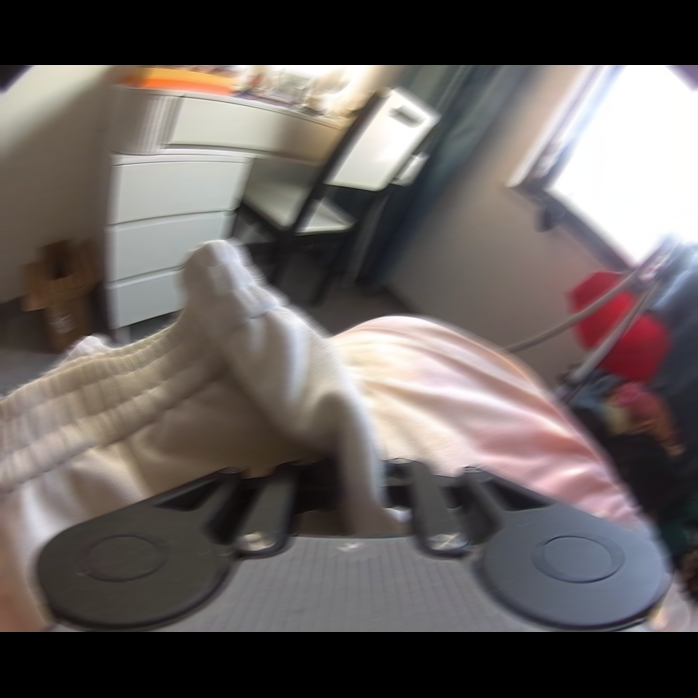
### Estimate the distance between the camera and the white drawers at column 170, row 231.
71.7 cm

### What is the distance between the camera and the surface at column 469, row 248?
134.0 cm

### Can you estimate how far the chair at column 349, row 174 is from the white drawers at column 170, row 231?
55.7 cm

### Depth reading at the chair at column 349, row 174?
88.0 cm

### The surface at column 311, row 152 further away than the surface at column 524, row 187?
No

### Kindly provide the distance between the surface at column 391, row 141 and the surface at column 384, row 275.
81.4 cm

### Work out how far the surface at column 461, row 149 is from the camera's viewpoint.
113.5 cm

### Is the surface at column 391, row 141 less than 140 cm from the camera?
Yes

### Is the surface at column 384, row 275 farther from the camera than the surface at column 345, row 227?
Yes

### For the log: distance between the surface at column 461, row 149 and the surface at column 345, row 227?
66.2 cm

